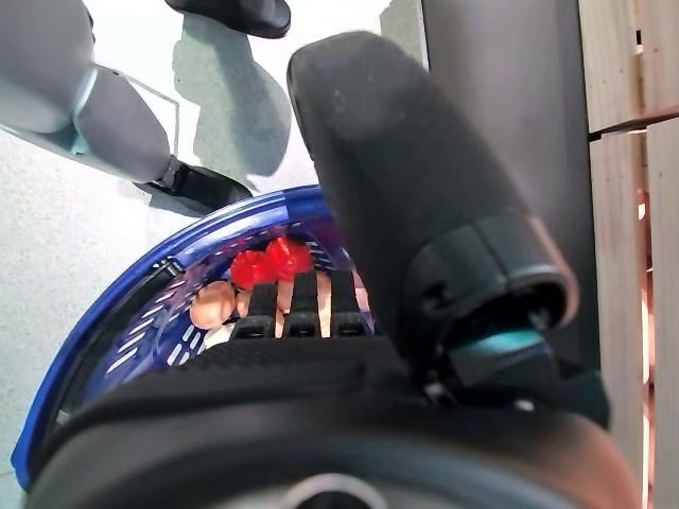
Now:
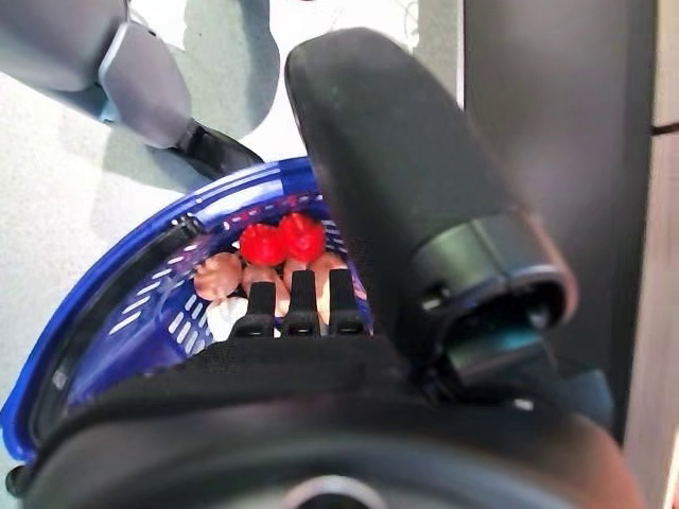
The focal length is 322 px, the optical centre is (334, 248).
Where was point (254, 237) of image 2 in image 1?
[244, 263]
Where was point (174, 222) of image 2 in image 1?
[159, 265]
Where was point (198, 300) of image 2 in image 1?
[196, 330]
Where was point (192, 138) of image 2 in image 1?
[176, 176]
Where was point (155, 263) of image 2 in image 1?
[145, 303]
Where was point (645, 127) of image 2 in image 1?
[583, 135]
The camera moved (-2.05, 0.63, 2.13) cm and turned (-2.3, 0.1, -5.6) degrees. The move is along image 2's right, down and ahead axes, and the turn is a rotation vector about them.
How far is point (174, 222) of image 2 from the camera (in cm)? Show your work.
In image 1: (159, 265)
Lens distortion: small
Without the rotation = (159, 265) rotated by (2.3, -0.1, 5.6) degrees = (158, 235)
Parallax in x = 158 − 174 = -16 px
Pixels from centre = 158 − 334 = -176 px
Depth = (focal length × move right − pixels from centre × move ahead) / parallax = (322 × (-2.05) − (-176) × 2.13) / (-16) = (-660.1 − (-374.88)) / (-16) = -285.22 / (-16) = 17.8 cm
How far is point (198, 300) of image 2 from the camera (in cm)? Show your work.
In image 1: (196, 330)
Lens distortion: small
Without the rotation = (196, 330) rotated by (2.3, -0.1, 5.6) degrees = (190, 303)
Parallax in x = 190 − 198 = -8 px, too small to triangulate
Estimated depth ≈ 41.3 cm
